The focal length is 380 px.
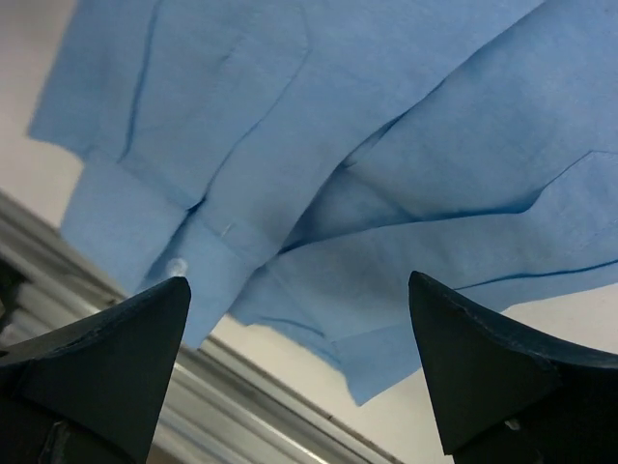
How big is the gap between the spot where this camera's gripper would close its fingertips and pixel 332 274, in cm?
5.9

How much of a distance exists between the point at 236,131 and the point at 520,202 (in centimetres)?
13.7

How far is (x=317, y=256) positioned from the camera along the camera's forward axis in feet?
0.670

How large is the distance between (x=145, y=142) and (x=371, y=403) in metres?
0.202

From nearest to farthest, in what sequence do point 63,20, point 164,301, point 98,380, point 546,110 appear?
1. point 98,380
2. point 164,301
3. point 546,110
4. point 63,20

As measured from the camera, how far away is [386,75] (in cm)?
15.9

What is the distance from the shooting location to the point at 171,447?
0.953ft

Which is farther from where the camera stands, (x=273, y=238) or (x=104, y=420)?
(x=273, y=238)

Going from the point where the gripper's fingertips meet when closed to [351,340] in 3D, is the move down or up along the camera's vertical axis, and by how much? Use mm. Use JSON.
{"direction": "down", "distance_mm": 41}

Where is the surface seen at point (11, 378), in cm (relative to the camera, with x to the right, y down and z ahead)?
(-4.9, 2.4, 6.2)

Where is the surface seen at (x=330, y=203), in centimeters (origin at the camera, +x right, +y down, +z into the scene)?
(1.0, -1.6, 19.1)

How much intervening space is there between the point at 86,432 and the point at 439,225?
0.510 ft

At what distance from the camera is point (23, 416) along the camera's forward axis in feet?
0.212

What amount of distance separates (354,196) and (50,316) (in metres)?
0.237

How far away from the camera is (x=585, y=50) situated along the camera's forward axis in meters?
0.141

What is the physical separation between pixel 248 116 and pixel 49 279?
0.186m

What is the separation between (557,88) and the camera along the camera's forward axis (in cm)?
14.7

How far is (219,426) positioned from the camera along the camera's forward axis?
0.912ft

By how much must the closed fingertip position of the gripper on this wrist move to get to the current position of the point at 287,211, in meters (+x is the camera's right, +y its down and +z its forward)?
(-0.007, -0.031, 0.049)

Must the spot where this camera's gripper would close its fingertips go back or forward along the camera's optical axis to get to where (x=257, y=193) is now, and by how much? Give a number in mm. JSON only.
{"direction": "forward", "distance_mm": 50}

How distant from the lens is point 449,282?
19.1 centimetres

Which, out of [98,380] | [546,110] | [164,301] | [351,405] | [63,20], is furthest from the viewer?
[351,405]

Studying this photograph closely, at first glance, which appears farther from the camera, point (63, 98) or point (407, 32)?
point (63, 98)

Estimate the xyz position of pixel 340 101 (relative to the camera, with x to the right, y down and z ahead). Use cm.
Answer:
(1.3, -5.9, 16.8)

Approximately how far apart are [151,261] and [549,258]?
0.656 feet

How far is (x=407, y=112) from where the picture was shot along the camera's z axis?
16.4cm

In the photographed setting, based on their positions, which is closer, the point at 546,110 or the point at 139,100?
the point at 546,110
